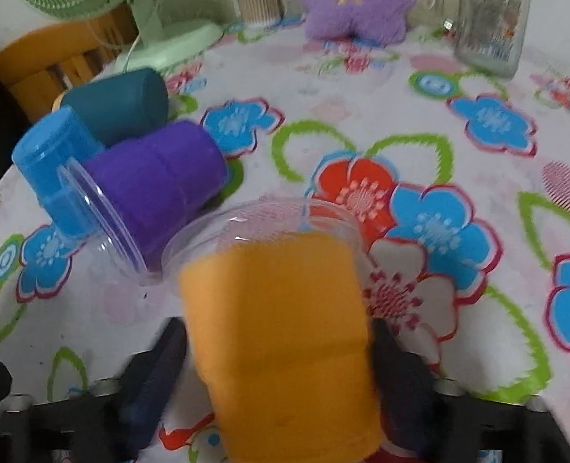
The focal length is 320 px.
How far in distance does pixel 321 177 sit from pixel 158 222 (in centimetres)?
10.3

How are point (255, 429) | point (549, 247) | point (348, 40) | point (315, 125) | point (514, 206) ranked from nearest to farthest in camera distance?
point (255, 429) < point (549, 247) < point (514, 206) < point (315, 125) < point (348, 40)

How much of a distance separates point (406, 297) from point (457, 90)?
0.217 metres

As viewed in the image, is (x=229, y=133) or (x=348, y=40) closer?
(x=229, y=133)

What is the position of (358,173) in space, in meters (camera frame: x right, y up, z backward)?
(0.047, 0.037, -0.198)

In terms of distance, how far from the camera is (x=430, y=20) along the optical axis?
34.5cm

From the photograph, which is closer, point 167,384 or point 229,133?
point 167,384

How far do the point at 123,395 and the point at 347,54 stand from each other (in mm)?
352

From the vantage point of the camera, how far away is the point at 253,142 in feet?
0.761

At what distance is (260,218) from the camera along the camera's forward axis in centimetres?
18.6

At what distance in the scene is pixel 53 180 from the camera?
0.159m

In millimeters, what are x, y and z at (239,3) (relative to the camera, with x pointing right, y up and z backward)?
(-63, 330, -377)

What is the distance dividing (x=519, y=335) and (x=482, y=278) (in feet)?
0.121

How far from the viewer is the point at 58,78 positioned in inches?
23.29

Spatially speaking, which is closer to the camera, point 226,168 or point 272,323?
point 272,323

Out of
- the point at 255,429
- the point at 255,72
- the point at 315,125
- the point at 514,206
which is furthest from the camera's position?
the point at 255,72

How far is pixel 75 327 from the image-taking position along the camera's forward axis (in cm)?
16.1

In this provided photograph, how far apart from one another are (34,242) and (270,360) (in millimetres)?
248

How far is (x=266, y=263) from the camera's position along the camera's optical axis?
90mm

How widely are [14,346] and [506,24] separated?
50.2cm

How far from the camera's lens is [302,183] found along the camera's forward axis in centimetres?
20.0

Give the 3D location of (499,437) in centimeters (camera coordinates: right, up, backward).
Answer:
(5.7, -5.4, -5.8)

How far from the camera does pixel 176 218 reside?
0.163 metres
